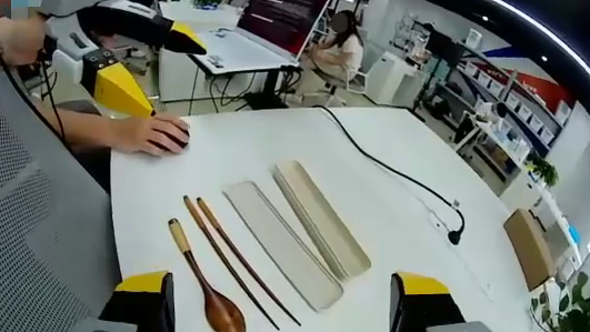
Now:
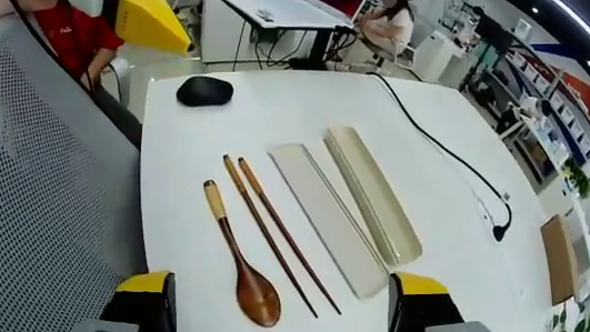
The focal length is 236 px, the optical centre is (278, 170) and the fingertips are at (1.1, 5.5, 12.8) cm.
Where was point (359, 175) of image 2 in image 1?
[305, 205]
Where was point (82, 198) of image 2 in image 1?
[60, 234]
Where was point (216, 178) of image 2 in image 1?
[178, 216]
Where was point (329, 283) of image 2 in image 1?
[286, 300]
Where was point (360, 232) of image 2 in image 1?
[310, 254]
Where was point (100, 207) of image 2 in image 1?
[76, 242]
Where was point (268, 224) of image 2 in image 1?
[227, 254]
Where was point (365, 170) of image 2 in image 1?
[311, 199]
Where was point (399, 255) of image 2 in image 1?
[348, 270]
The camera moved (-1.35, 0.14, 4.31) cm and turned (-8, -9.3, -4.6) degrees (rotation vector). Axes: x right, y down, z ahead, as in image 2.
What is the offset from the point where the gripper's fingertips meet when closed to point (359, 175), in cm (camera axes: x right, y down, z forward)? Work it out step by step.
Same point in image 1: (305, 205)
Lens distortion: too large to triangulate
Estimated depth ≈ 31.5 cm
Right of the camera ≈ 11.3 cm
Down from the camera ≈ 0.7 cm
Offset = (right, down, depth) - fingertips = (11.3, 0.7, 31.5) - (1.1, 5.5, 12.8) = (10.2, -4.8, 18.7) cm
If I closed now, would that point be between the fingertips? no
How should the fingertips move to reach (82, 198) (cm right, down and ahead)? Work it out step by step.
Same point in image 1: (60, 234)
Lens distortion: too large to triangulate
Estimated depth ≈ 16.7 cm
Right of the camera ≈ -18.7 cm
Down from the camera ≈ 2.6 cm
Offset = (right, down, depth) - fingertips = (-18.7, 2.6, 16.7) - (1.1, 5.5, 12.8) = (-19.8, -2.9, 3.9) cm
If I closed now, would that point be between the fingertips? no
